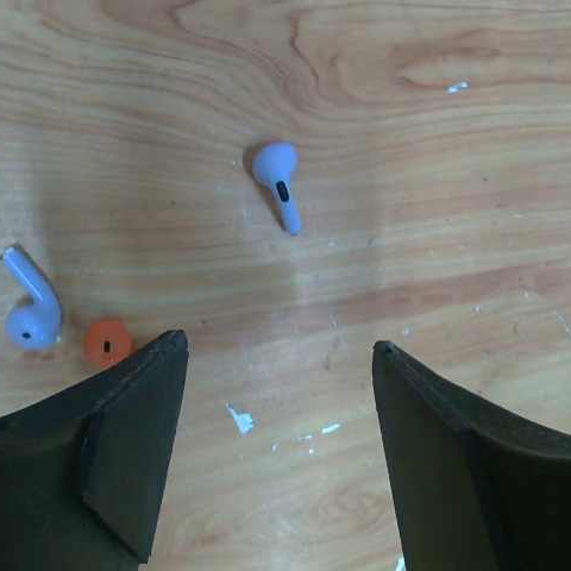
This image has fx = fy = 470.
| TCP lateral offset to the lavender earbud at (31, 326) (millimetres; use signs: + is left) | 77 |
